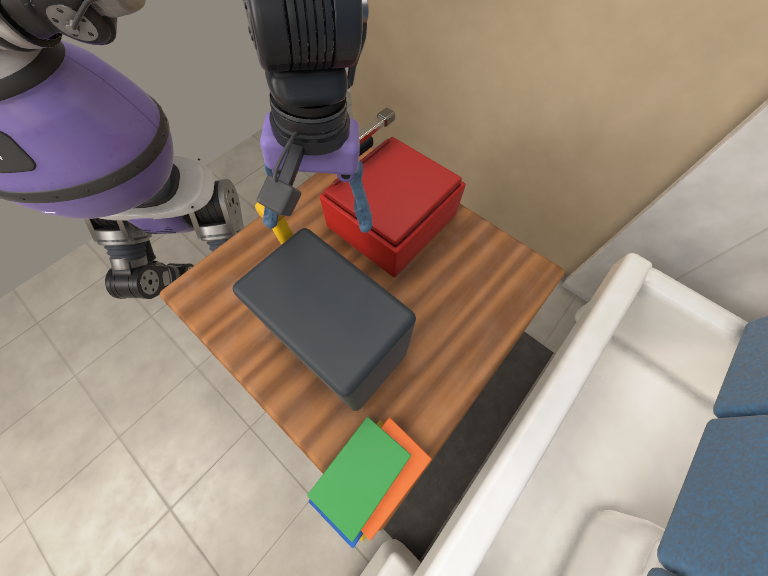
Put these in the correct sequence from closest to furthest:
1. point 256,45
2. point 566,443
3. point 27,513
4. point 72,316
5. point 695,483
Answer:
point 256,45, point 695,483, point 566,443, point 27,513, point 72,316

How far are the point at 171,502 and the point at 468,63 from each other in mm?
1899

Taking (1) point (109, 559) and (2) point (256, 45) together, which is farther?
(1) point (109, 559)

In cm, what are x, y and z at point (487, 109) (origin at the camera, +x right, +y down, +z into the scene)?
(39.8, -68.6, 122.9)

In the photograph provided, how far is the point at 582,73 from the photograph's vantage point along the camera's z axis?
950 millimetres

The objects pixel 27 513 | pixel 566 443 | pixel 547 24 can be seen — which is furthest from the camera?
pixel 27 513

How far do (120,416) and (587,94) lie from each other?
2.010 m

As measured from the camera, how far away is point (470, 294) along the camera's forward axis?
64.3cm

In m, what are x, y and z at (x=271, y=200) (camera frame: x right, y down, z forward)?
(-0.087, -0.068, 0.248)

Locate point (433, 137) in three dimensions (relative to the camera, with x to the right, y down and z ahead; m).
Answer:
(0.233, -0.709, 1.507)

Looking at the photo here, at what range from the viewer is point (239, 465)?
1.189 meters

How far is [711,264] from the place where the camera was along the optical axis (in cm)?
101.7

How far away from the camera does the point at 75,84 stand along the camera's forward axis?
59.3 cm

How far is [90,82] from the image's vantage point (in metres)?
0.614

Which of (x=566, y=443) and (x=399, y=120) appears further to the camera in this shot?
(x=399, y=120)

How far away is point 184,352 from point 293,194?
141.3cm

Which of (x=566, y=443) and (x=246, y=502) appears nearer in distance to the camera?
(x=566, y=443)

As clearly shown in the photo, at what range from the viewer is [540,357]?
1368 millimetres

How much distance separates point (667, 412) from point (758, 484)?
1.953 feet

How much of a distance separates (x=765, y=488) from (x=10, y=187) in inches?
60.43

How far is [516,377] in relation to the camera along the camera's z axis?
133.0 centimetres

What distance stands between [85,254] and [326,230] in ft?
5.271

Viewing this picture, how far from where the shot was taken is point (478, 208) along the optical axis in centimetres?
163.0
